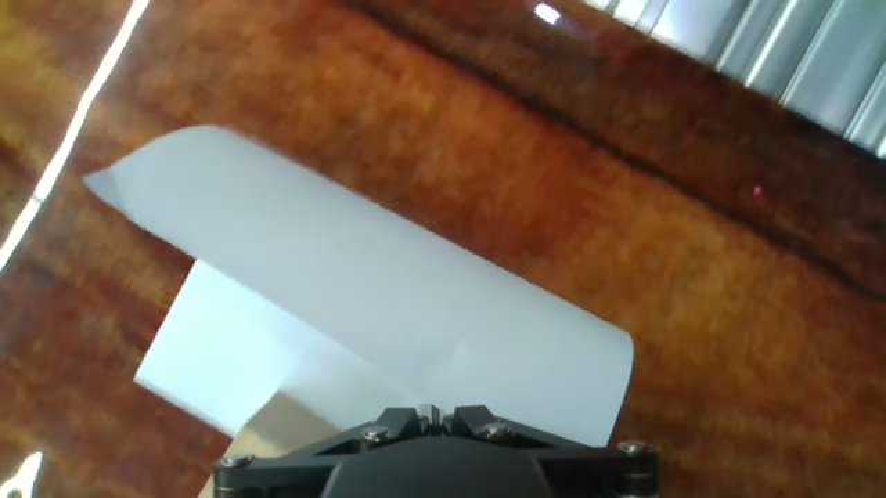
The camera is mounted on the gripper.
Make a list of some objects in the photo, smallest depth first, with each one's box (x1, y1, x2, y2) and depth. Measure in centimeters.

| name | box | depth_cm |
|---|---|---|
| beige cardboard piece | [199, 393, 339, 498] | 31.4 |
| corrugated metal panel | [584, 0, 886, 156] | 32.9 |
| white paper sheet | [136, 260, 424, 436] | 35.0 |

